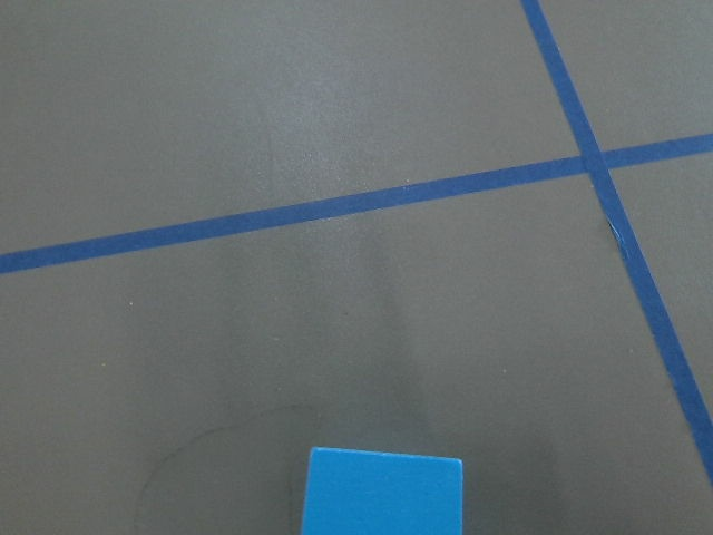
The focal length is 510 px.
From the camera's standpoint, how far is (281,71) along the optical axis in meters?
0.28

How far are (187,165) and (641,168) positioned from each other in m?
0.23

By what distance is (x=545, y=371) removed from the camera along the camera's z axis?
0.22 meters

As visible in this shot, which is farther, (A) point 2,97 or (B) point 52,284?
(A) point 2,97

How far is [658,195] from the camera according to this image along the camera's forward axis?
249mm

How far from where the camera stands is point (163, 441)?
0.21 metres

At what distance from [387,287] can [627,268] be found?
111mm

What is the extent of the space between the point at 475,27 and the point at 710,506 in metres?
0.25

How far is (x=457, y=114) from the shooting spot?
267 millimetres

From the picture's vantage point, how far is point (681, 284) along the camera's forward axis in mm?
233

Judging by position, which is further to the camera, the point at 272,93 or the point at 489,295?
the point at 272,93

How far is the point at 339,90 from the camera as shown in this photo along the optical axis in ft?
0.89

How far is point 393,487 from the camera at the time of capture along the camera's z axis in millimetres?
151

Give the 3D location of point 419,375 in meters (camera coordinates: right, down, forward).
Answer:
(0.027, 0.047, 0.219)

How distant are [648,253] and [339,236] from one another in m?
0.14

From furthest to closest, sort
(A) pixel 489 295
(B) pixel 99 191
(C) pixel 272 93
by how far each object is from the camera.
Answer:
(C) pixel 272 93 → (B) pixel 99 191 → (A) pixel 489 295

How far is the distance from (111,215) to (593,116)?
0.25 metres

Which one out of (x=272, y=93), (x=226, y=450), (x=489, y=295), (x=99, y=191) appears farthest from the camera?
(x=272, y=93)

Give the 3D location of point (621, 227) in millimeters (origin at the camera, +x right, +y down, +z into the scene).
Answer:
(125, -18, 243)

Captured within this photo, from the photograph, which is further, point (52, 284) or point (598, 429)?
point (52, 284)

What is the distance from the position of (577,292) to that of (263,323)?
0.14 meters

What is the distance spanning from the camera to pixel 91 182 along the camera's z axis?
25.4 centimetres

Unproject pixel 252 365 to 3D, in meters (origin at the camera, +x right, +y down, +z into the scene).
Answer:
(-0.045, 0.043, 0.221)
